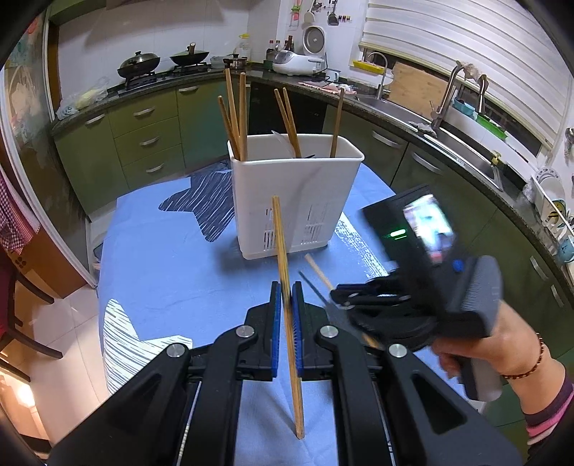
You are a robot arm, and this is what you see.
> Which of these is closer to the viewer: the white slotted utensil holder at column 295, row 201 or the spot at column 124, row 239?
The white slotted utensil holder at column 295, row 201.
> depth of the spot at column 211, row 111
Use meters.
1.367 m.
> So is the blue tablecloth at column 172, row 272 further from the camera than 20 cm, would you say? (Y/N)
Y.
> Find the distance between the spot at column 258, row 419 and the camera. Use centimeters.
17.0 cm.
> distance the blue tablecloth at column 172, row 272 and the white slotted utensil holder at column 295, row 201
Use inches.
7.7 in.
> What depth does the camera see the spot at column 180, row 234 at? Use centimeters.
32.7 cm.
